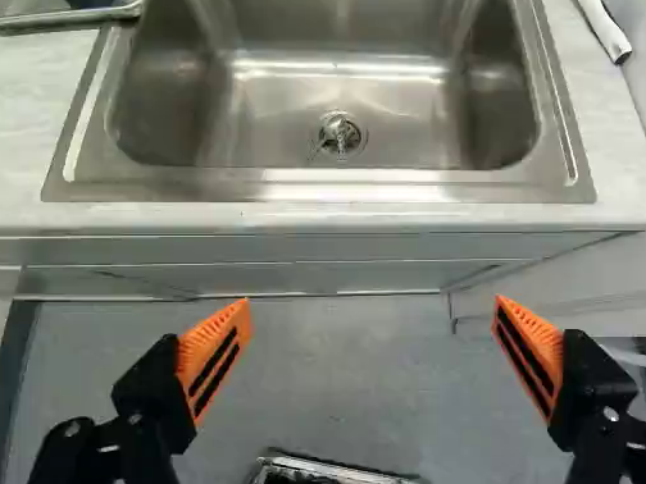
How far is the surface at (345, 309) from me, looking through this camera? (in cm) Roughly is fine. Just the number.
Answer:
112
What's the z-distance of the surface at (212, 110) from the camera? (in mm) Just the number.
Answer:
611
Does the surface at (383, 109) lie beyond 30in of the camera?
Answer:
no
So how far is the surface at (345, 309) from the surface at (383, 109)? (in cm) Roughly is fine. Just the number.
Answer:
72
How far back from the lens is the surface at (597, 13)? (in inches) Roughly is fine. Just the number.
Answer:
14
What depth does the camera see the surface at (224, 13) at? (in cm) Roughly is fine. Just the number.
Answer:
57
